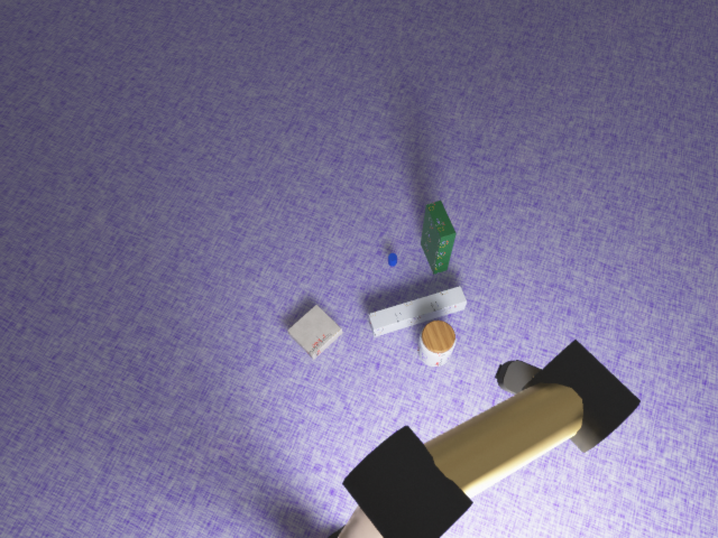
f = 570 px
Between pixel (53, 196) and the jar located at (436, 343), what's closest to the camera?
the jar located at (436, 343)
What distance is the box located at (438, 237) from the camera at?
about 116.1 cm
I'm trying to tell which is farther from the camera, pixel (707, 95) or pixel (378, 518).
pixel (707, 95)
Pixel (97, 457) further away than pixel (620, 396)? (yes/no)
yes
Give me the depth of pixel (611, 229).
about 133.5 cm
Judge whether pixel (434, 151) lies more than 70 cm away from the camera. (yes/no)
yes
